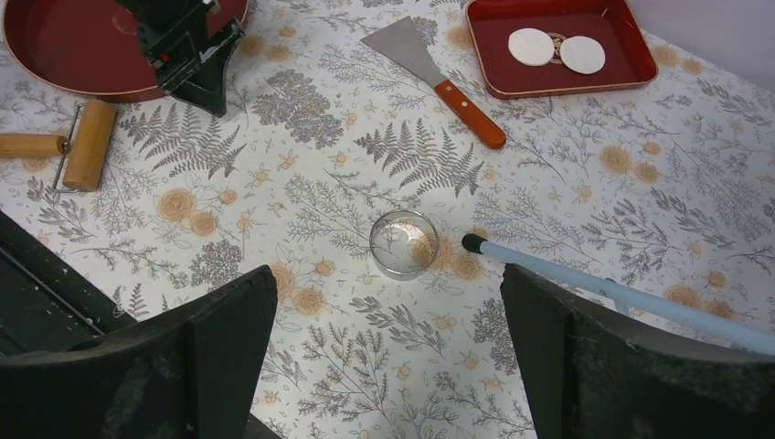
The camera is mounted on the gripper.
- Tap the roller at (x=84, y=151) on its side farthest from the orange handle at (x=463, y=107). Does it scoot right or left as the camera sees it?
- Right
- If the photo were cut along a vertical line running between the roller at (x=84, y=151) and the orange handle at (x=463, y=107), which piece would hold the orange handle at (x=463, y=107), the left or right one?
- Right
